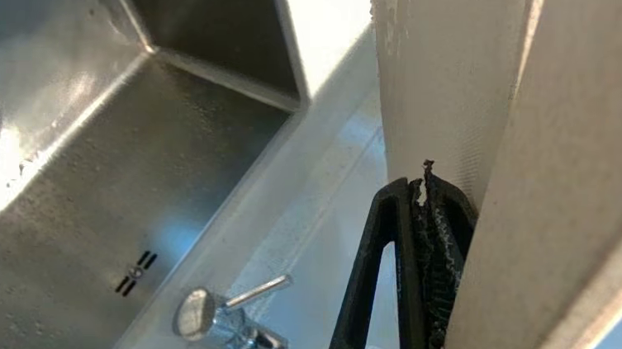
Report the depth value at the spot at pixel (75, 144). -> 62.1 cm or so.
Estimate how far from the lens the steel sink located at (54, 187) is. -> Around 59.4 cm.
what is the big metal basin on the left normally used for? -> washing dishes or hands
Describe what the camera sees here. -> A tilted view over a kitchen-type counter, with stainless steel on the left and a pale surface running diagonally through the middle. Black gripper fingers come up from the bottom, right next to a large off-white panel that fills much of the right side. Bright light reflects off the metal and the counter.
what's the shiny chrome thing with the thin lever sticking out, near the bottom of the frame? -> a faucet
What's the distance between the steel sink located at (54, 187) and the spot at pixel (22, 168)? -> 3.6 cm or so.
